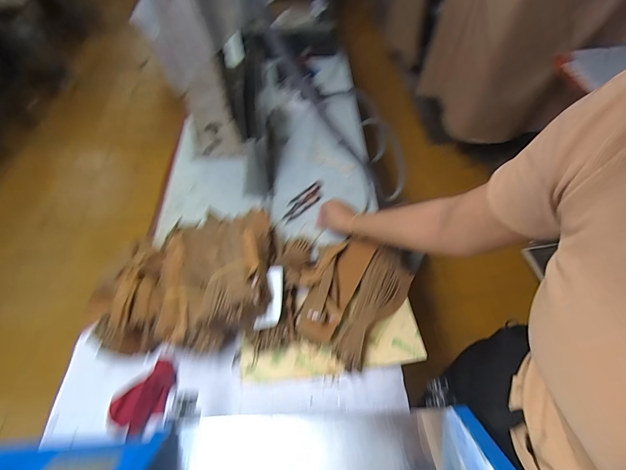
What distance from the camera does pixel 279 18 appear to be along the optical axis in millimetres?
1037

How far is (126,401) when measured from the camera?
0.52m

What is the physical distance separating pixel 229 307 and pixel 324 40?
103.7 centimetres

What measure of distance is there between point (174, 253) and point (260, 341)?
21.7 cm

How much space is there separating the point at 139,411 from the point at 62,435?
0.11 meters

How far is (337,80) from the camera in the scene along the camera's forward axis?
3.452 ft

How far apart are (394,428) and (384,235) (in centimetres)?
27.0

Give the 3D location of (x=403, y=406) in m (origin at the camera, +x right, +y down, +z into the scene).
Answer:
(0.149, 0.282, 0.544)

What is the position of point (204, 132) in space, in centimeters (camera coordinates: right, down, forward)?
(-26.8, -25.3, 81.2)

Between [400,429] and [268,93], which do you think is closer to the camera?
[400,429]

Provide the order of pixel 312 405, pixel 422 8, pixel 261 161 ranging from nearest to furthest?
1. pixel 312 405
2. pixel 261 161
3. pixel 422 8

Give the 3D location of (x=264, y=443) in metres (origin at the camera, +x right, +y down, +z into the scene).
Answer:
(-0.056, 0.243, 0.385)

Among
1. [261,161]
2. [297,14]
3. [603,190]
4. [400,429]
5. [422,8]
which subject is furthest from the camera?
[422,8]

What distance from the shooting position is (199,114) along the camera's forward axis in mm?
766

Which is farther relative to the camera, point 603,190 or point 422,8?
point 422,8

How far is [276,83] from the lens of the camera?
107.5cm

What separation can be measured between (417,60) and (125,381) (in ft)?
7.97

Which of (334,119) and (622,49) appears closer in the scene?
(334,119)

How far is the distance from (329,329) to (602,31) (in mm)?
1667

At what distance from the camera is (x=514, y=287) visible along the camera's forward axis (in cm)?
141.9

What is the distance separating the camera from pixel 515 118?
1779mm

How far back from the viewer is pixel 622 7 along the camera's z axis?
1.29 m

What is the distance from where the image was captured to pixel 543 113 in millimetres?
1743
